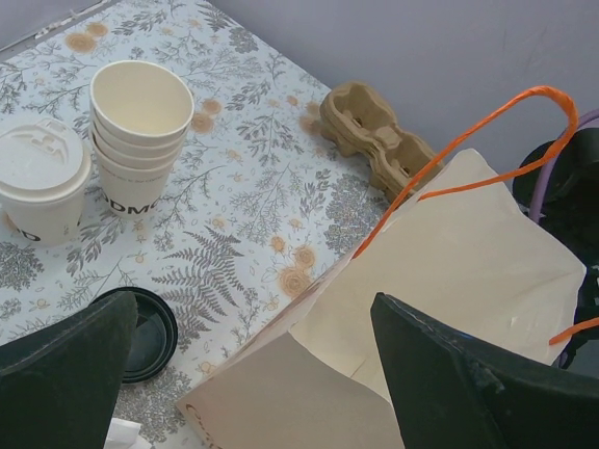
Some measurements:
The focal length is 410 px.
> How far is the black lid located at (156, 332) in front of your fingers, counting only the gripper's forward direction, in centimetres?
About 11.9 cm
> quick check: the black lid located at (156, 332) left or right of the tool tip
Left
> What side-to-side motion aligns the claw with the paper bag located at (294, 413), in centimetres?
Right: 2.2 cm
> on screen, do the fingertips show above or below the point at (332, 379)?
Above
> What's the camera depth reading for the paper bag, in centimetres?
About 22.7 cm
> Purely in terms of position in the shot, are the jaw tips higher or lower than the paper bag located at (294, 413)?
Higher
